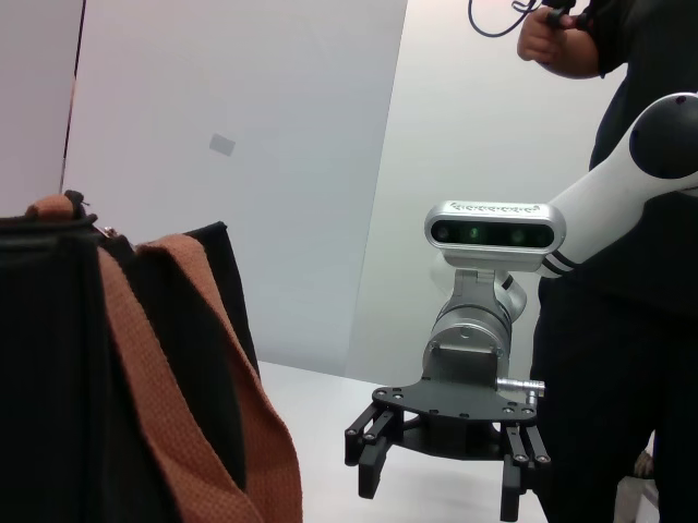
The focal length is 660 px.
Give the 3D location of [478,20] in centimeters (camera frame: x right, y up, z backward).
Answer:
(32.9, 59.0, -161.5)

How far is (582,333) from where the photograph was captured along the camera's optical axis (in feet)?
2.876

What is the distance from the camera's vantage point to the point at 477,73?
1.648 meters

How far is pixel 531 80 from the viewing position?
5.407 ft

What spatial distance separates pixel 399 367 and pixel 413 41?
0.856 meters

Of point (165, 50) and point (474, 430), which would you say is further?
point (165, 50)

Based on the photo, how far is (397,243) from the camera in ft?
5.773

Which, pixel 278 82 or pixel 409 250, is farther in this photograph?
pixel 409 250

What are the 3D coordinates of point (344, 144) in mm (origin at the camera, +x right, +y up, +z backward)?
(3, 151, -835)

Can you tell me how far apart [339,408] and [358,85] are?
392 mm

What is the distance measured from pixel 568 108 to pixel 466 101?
252mm

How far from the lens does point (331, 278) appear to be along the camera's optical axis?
0.862 meters

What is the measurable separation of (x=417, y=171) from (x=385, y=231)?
0.177 metres

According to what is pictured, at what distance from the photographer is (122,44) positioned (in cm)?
82.9

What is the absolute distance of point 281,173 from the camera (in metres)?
0.844

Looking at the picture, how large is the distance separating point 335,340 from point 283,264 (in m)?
0.122

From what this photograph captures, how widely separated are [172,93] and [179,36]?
0.068 meters

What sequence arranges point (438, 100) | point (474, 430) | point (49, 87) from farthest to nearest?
1. point (438, 100)
2. point (49, 87)
3. point (474, 430)

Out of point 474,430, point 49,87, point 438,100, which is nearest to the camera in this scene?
point 474,430

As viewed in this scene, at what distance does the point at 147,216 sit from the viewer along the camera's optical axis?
0.858 meters

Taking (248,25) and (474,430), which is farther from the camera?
(248,25)

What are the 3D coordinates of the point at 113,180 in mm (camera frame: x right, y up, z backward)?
(-291, 108, -854)

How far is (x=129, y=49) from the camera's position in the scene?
83.0cm
